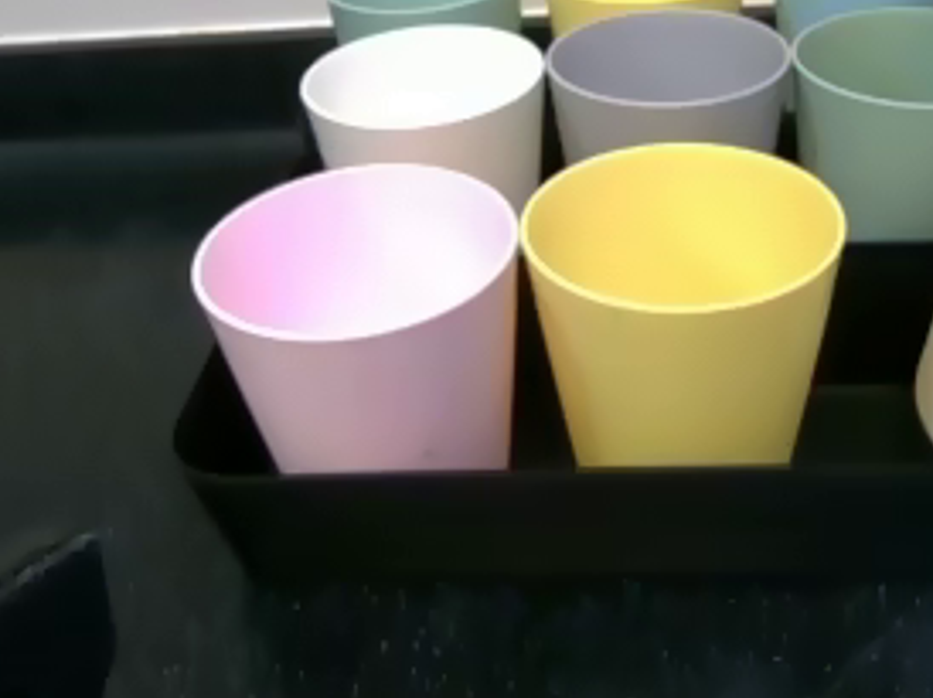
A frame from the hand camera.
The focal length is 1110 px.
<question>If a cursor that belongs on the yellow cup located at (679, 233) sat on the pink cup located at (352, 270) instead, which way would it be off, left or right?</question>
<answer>left</answer>
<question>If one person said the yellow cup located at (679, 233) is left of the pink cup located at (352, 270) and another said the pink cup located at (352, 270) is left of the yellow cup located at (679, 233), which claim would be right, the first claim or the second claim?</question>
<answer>the second claim</answer>
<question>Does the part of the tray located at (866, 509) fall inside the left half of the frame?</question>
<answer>no</answer>
